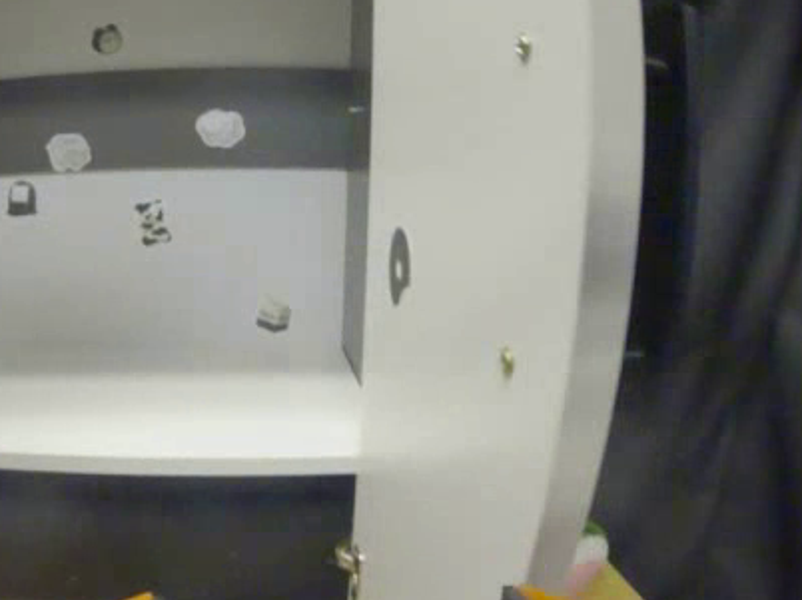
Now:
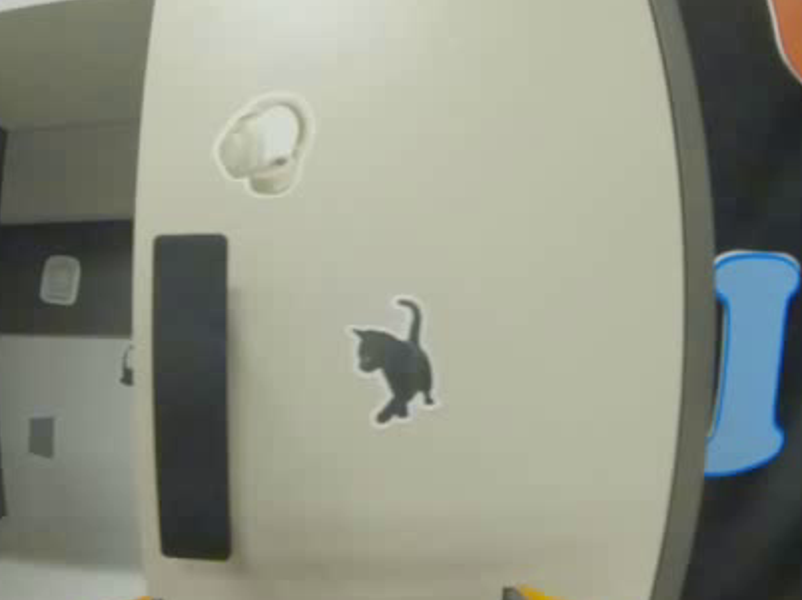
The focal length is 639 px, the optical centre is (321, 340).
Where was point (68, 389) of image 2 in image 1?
out of view
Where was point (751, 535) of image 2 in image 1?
hidden
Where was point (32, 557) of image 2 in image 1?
out of view
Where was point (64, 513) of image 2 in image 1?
out of view
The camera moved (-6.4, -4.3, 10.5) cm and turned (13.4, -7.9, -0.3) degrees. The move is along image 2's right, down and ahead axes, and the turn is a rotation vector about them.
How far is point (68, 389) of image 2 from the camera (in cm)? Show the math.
Match in image 1: out of view, so can't triangulate
Estimated depth ≈ 57.0 cm
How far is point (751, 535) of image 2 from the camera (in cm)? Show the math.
Match in image 1: hidden, so can't triangulate
Estimated depth ≈ 66.6 cm
